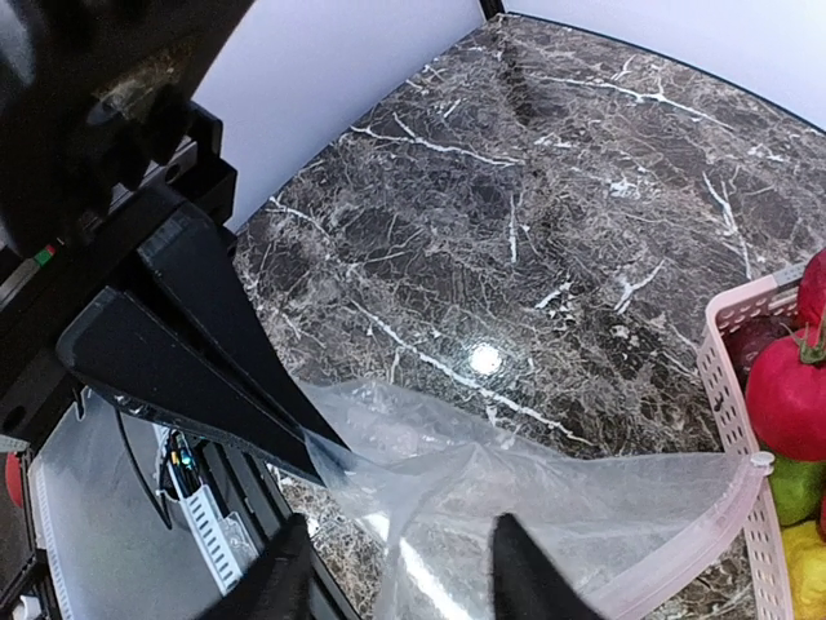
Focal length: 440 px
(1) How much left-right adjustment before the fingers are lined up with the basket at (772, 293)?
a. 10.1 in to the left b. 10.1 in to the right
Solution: b
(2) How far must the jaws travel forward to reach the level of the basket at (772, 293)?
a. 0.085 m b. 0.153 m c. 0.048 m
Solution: b
